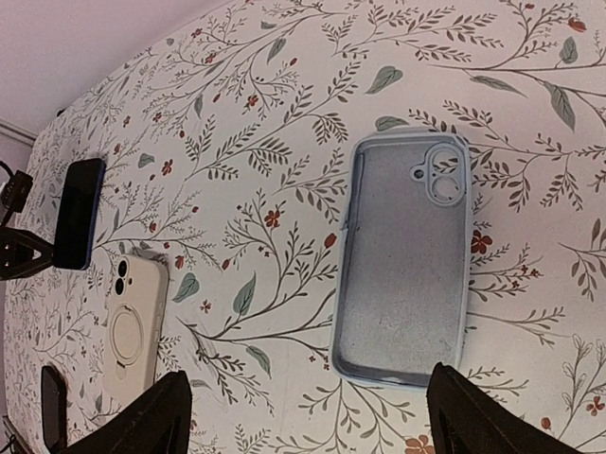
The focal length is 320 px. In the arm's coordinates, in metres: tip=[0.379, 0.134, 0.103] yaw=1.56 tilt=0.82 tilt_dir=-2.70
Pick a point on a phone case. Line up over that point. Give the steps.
Phone case: pixel (399, 325)
Spot straight below the gripper: (376, 354)
Error right in the picture ≈ 0.014 m
Error up in the picture ≈ 0.016 m
Picture right, in the arm's axes = (cos(yaw), sin(yaw)) = (cos(1.56), sin(1.56)) = (0.011, 1.000)
Picture up, in the arm's axes = (-sin(yaw), cos(yaw)) = (-1.000, 0.011)
Move = error right × picture right + error up × picture up = 0.014 × (0.011, 1.000) + 0.016 × (-1.000, 0.011) = (-0.016, 0.014) m
Target = tip + move = (0.379, 0.134) + (-0.016, 0.014) = (0.363, 0.148) m
Distance to move = √((-0.016)² + 0.014²) = 0.021 m
Lined up before moving (within 0.02 m)? 0.021 ≥ 0.02, so no
